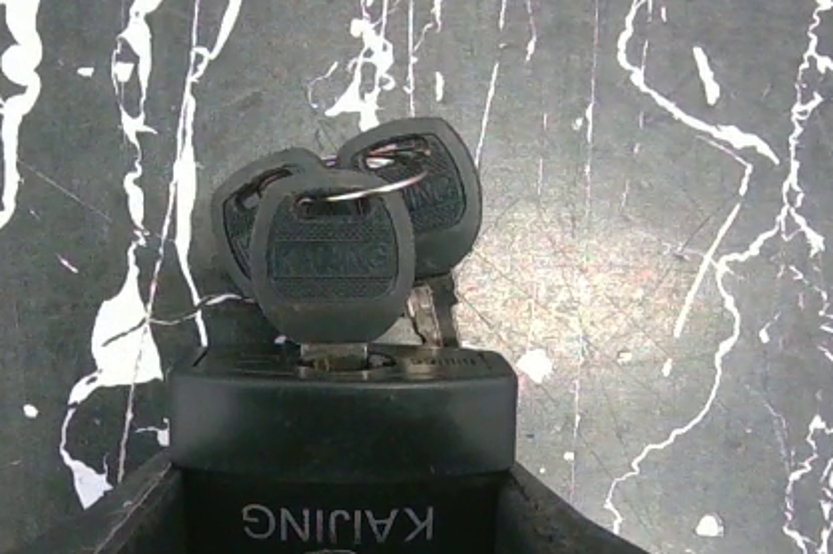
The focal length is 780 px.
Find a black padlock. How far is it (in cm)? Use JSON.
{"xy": [341, 487], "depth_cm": 12.2}
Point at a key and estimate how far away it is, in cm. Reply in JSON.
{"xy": [236, 202], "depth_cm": 13.4}
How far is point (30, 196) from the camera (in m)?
0.149
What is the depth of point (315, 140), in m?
0.149
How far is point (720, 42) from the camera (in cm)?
14.9
